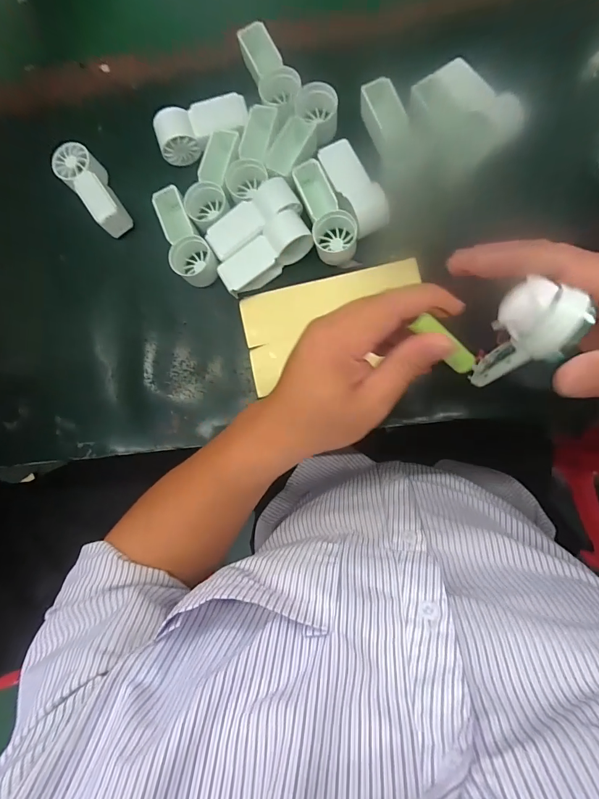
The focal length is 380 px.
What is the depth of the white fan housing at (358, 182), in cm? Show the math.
Endpoints: (333, 142), (379, 230)
Real size: about 9.3 cm
Size in pixels = sqrt((379 - 333)^2 + (230 - 142)^2) = 99 px
Distance from the camera = focal length * real size / size in pixels = 380 * 9.3 / 99 = 35.7 cm
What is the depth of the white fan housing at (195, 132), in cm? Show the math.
Endpoints: (155, 134), (248, 113)
Real size: about 9.6 cm
Size in pixels = sqrt((248 - 155)^2 + (134 - 113)^2) = 95 px
Distance from the camera = focal length * real size / size in pixels = 380 * 9.6 / 95 = 38.4 cm
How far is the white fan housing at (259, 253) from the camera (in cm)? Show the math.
Endpoints: (224, 285), (305, 225)
Real size: about 9.6 cm
Size in pixels = sqrt((305 - 224)^2 + (285 - 225)^2) = 101 px
Distance from the camera = focal length * real size / size in pixels = 380 * 9.6 / 101 = 36.1 cm
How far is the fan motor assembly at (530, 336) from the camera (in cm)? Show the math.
Endpoints: (532, 276), (485, 386)
Real size: about 7.4 cm
Size in pixels = sqrt((532 - 485)^2 + (386 - 276)^2) = 120 px
Distance from the camera = focal length * real size / size in pixels = 380 * 7.4 / 120 = 23.4 cm
